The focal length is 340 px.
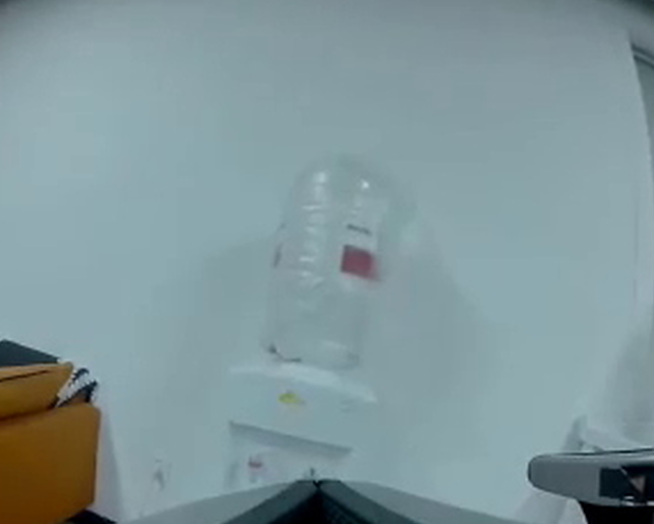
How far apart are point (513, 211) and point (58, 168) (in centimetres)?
170.9

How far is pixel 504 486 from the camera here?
855mm

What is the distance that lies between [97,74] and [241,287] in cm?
122.0

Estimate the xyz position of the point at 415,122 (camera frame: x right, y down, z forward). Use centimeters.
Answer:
(28.7, -46.3, 110.8)

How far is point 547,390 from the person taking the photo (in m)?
0.905

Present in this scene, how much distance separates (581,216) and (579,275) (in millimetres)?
200

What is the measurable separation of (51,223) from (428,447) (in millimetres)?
1589

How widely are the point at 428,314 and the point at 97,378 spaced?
113.1 cm

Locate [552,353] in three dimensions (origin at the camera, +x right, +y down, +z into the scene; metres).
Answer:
(0.691, 0.260, 0.927)

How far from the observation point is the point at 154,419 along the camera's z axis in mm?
977

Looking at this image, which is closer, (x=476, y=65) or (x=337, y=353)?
(x=337, y=353)

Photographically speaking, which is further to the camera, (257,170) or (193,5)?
(193,5)

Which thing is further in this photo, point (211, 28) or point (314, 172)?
point (211, 28)

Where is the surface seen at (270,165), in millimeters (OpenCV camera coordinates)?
(-180, -315, 1115)

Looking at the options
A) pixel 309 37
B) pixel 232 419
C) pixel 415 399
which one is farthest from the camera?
pixel 309 37

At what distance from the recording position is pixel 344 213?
72.4 centimetres

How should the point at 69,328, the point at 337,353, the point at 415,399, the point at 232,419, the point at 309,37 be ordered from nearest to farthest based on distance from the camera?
the point at 232,419 < the point at 337,353 < the point at 415,399 < the point at 69,328 < the point at 309,37

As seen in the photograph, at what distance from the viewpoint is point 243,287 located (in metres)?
1.038

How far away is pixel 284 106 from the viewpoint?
3.805 feet

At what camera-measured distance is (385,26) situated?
1.206 metres

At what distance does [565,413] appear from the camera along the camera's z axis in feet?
2.902

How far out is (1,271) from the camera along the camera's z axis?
114.7 centimetres

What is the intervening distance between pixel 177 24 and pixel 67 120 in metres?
0.625
